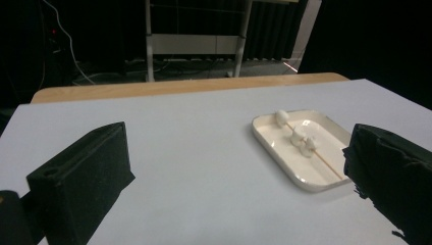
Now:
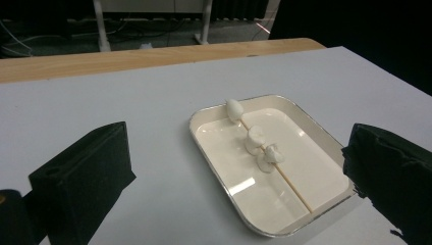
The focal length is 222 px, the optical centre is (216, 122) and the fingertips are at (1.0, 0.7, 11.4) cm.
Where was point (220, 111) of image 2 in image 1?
[271, 119]
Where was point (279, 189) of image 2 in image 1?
[317, 167]
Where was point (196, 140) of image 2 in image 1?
[258, 133]
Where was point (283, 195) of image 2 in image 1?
[321, 171]
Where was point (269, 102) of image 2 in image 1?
[305, 115]
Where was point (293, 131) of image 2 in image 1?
[325, 134]
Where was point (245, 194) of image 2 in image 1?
[294, 168]
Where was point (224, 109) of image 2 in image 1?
[274, 117]
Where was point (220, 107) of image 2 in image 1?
[271, 116]
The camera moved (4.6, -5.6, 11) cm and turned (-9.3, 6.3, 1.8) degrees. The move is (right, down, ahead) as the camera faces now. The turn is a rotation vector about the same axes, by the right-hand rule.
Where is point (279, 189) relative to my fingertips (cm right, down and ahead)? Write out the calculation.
Same point in image 1: (317, 167)
Lens distortion: small
With the camera's turn undone = (317, 167) rotated by (9.3, -6.3, -1.8) degrees = (288, 127)
Disparity in y = 127 - 189 = -62 px
Pixels from centre = 127 - 122 = 5 px
Depth = (focal length × move down - pixels from centre × move ahead) / disparity = (222 × (-5.6) - 5 × 11) / (-62) = (-1243.2 - 55) / (-62) = -1298.2 / (-62) = 20.9 cm
Right of the camera = (x - centre x) × depth / focal length = (279 - 216) × 20.9 / 222 = 5.9 cm
Down from the camera = (y - centre y) × depth / focal length = (189 - 122) × 20.9 / 222 = 6.3 cm
Offset = (right, down, depth) - fingertips = (5.9, 6.3, 20.9) - (1.0, 0.7, 11.4) = (4.9, 5.6, 9.5) cm
Between the fingers? no
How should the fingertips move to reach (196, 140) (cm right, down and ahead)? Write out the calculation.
Same point in image 1: (258, 133)
Lens distortion: small
With the camera's turn undone = (258, 133) rotated by (9.3, -6.3, -1.8) degrees = (233, 96)
Disparity in y = 96 - 140 = -44 px
Pixels from centre = 96 - 122 = -26 px
Depth = (focal length × move down - pixels from centre × move ahead) / disparity = (222 × (-5.6) - (-26) × 11) / (-44) = (-1243.2 - (-286)) / (-44) = -957.2 / (-44) = 21.8 cm
Right of the camera = (x - centre x) × depth / focal length = (196 - 216) × 21.8 / 222 = -2.0 cm
Down from the camera = (y - centre y) × depth / focal length = (140 - 122) × 21.8 / 222 = 1.8 cm
Offset = (right, down, depth) - fingertips = (-2.0, 1.8, 21.8) - (1.0, 0.7, 11.4) = (-3.0, 1.1, 10.4) cm
Between the fingers? no
